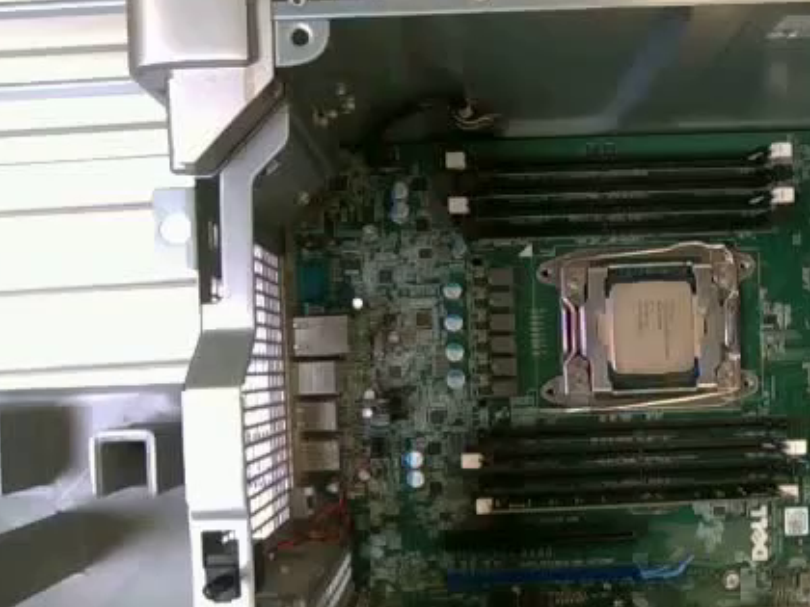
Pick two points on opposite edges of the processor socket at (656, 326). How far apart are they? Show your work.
Physical span ≈ 8.2 cm
Edge pixels: (561, 329), (739, 324)
Span in pixels = sqrt((739 - 561)^2 + (329 - 324)^2) = 178 px
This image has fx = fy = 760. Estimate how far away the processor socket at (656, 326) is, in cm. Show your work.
Depth = focal length * physical span / span in pixels = 760 * 8.2 / 178 = 35.0 cm
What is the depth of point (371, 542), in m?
0.36
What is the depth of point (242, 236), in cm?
22.3
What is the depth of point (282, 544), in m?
0.30
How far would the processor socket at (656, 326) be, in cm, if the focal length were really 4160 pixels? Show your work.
Depth = focal length * physical span / span in pixels = 4160 * 8.2 / 178 = 191.6 cm
